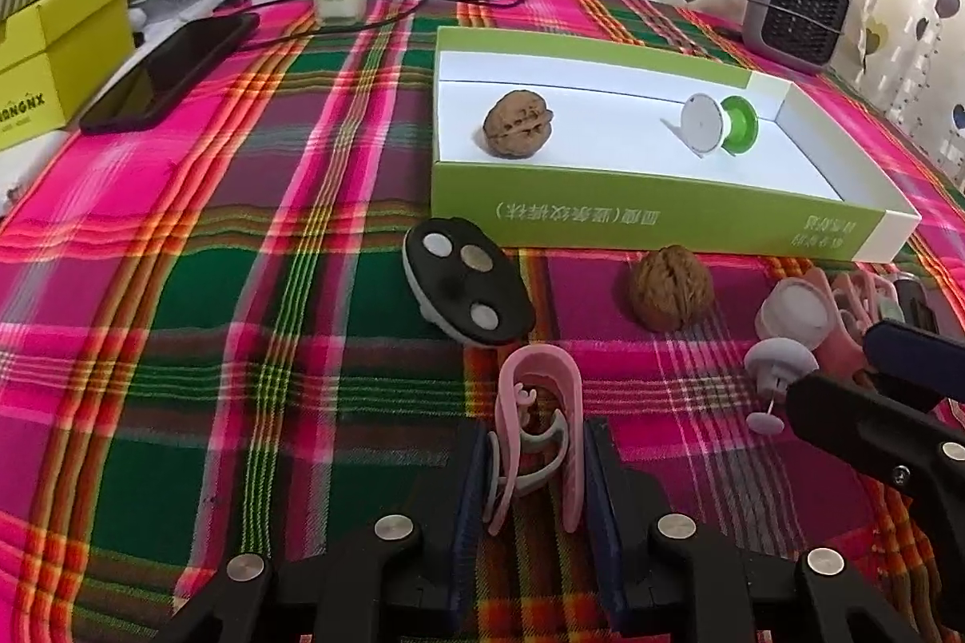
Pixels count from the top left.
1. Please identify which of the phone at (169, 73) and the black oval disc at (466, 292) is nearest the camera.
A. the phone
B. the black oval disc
B.
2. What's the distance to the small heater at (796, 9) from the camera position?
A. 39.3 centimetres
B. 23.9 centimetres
A.
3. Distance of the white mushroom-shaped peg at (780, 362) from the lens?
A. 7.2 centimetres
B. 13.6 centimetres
B.
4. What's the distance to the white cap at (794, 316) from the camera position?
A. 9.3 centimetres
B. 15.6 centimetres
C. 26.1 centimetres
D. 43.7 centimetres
B.
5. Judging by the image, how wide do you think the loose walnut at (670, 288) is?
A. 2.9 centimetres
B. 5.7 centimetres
A.
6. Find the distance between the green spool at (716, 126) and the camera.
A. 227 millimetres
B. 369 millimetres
A.
